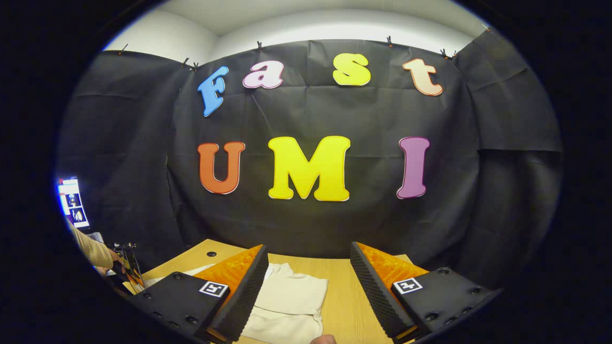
Operator: Distance from camera to the spot at pixel (217, 195) minus distance to the spot at pixel (365, 100): what is it? In inches, please. Number only.
Robot: 5.3
Operator: Estimate the distance that separates the spot at pixel (217, 195) and the spot at pixel (274, 248). In inches, please. Number only.
Robot: 17.1
Operator: Tell me the distance from the viewpoint to the spot at pixel (302, 239). In inches, please. Number only.
Robot: 30.0
Operator: Distance of the spot at pixel (337, 187) from the lens? In inches, please. Number only.
Robot: 27.9
Operator: What distance is the spot at pixel (318, 125) from the camera at? In inches, please. Number only.
Robot: 28.0
